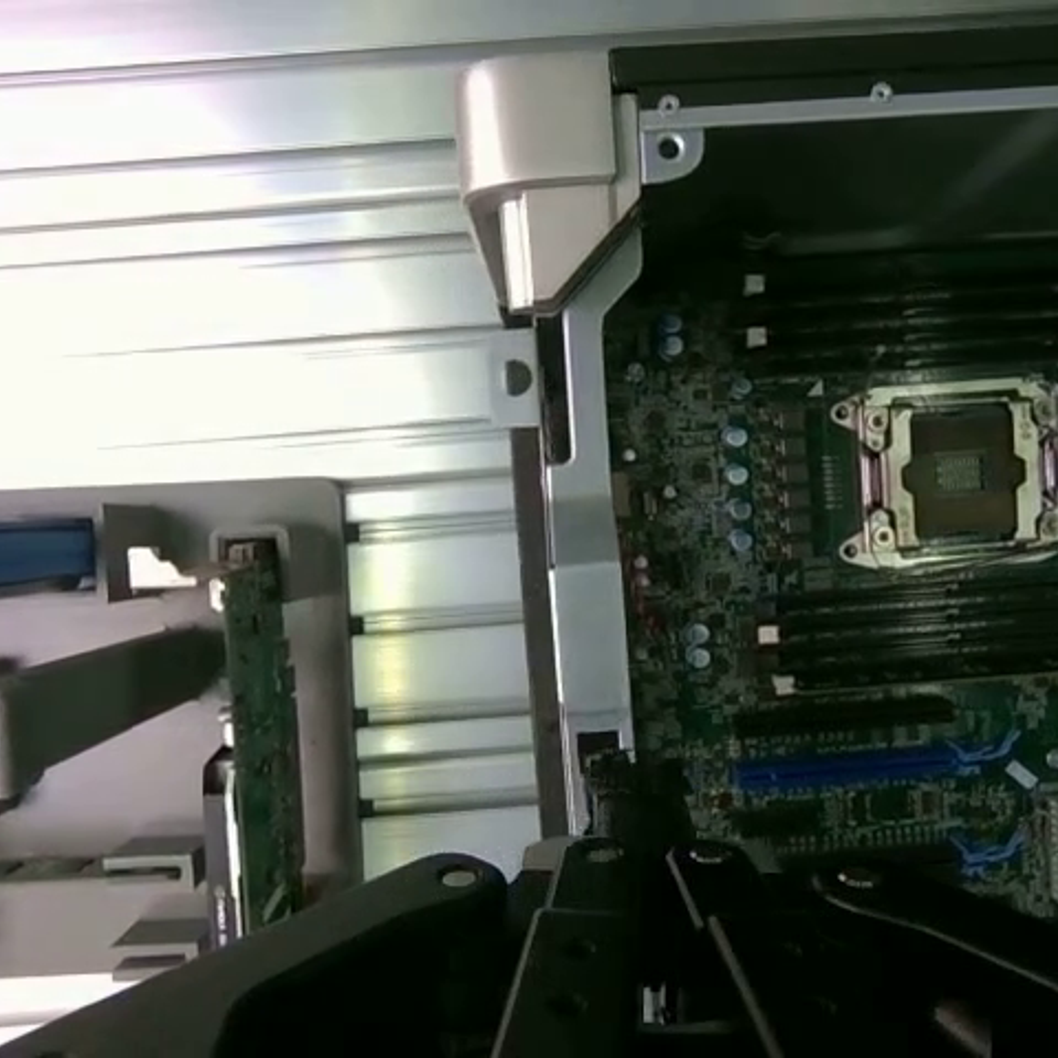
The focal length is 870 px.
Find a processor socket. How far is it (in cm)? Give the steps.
Location: (959, 457)
Edges: (952, 381), (963, 564)
Span in the image = sqrt((963 - 952)**2 + (564 - 381)**2) = 183 px
Physical span ~ 7.4 cm
Distance = focal length * physical span / span in the image = 870 * 7.4 / 183 = 35.2 cm
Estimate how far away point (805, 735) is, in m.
0.354
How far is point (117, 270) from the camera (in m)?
0.364
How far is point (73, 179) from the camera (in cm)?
36.3
